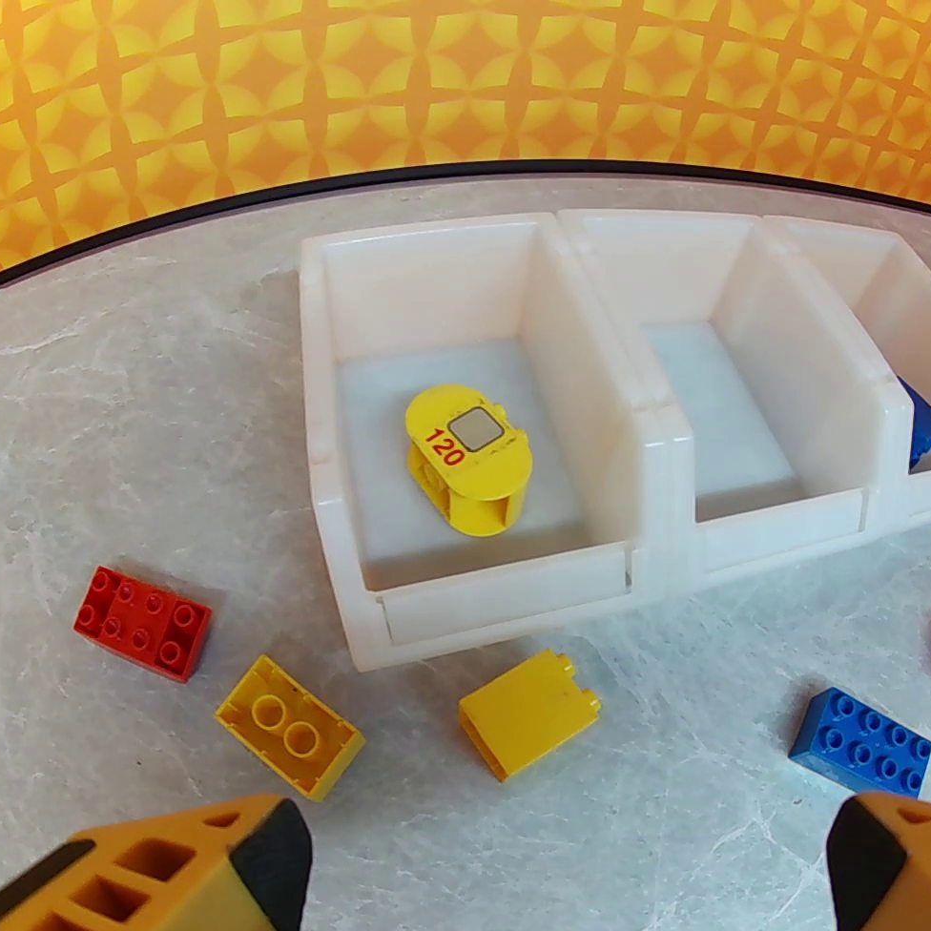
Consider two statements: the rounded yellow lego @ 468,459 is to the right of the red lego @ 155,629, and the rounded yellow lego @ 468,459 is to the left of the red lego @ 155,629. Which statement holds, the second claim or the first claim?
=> the first claim
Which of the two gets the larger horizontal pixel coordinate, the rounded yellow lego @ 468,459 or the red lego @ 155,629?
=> the rounded yellow lego
